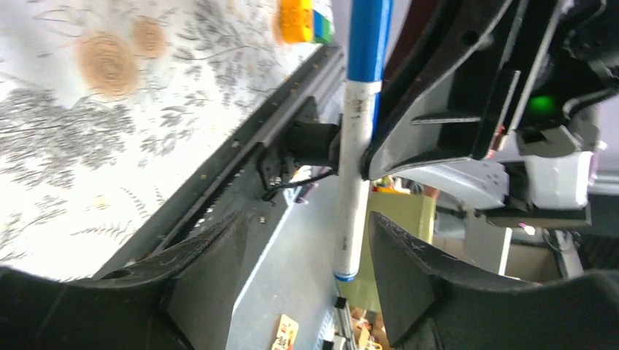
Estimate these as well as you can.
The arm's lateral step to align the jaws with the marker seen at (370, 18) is 1 inch right.
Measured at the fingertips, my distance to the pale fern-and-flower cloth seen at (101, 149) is 6 inches.
